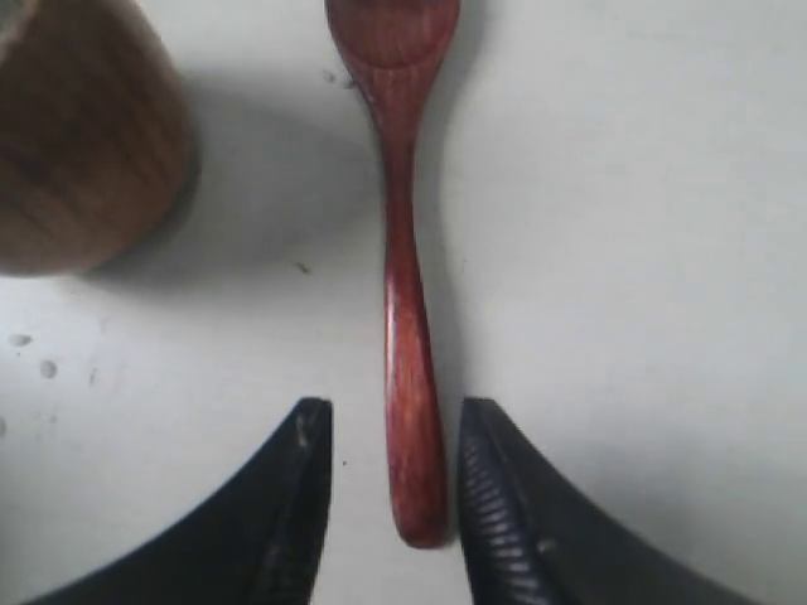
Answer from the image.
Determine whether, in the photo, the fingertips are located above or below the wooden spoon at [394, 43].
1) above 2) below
2
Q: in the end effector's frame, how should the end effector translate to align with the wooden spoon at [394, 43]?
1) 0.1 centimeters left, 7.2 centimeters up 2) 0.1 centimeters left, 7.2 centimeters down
1
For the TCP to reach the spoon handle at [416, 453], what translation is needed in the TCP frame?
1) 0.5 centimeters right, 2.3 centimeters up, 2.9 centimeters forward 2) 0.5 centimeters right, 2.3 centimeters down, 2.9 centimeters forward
2
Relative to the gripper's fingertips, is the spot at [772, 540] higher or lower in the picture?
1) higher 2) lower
2
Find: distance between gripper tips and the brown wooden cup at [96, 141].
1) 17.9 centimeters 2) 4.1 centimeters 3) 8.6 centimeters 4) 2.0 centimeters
3
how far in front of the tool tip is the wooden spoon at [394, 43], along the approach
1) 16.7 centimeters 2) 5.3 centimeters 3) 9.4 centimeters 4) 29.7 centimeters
3
